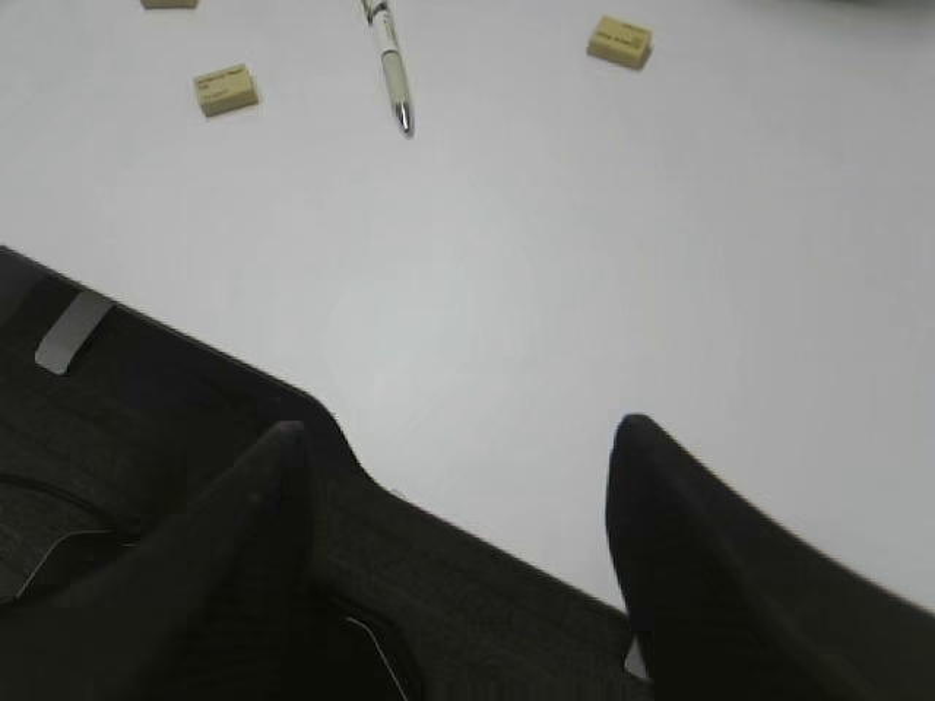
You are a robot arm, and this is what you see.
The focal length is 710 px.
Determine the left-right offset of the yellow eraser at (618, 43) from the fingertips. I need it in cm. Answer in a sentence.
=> Centering the tool tip on the yellow eraser at (618, 43) calls for a sideways translation of 9.6 cm to the right.
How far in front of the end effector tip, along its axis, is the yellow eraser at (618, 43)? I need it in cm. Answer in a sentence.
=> To be level with the yellow eraser at (618, 43), the gripper must still advance 34.3 cm.
